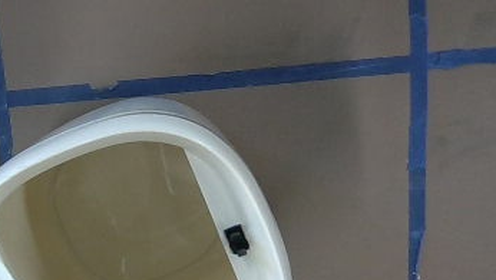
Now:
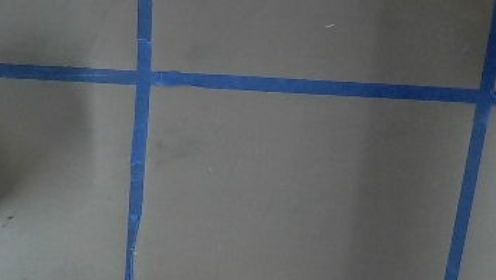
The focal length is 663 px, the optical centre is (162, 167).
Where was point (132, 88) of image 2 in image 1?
[405, 77]
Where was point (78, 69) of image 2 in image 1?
[338, 63]
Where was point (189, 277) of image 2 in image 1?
out of view
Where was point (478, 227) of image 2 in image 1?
out of view
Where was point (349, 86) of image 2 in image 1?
out of view
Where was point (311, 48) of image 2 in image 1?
out of view
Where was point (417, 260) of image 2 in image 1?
out of view
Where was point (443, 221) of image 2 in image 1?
out of view
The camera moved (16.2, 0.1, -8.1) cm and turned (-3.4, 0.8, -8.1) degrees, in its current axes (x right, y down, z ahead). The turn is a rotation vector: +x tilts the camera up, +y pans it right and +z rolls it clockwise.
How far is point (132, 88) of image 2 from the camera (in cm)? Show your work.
Match in image 1: (405, 77)
Lens distortion: small
Without the rotation = (405, 77) rotated by (3.4, -0.8, 8.1) degrees = (410, 72)
Shift in x = 410 - 132 = 278 px
Pixels from centre = 410 - 162 = 248 px
Depth = (focal length × move right - pixels from centre × move ahead) / shift = (663 × 16.2 - 248 × (-8.1)) / 278 = (10740.6 - (-2008.8)) / 278 = 12749.4 / 278 = 45.9 cm
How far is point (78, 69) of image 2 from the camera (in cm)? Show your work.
Match in image 1: (338, 63)
Lens distortion: small
Without the rotation = (338, 63) rotated by (3.4, -0.8, 8.1) degrees = (346, 48)
Shift in x = 346 - 78 = 268 px
Pixels from centre = 346 - 162 = 184 px
Depth = (focal length × move right - pixels from centre × move ahead) / shift = (663 × 16.2 - 184 × (-8.1)) / 268 = (10740.6 - (-1490.4)) / 268 = 12231 / 268 = 45.6 cm
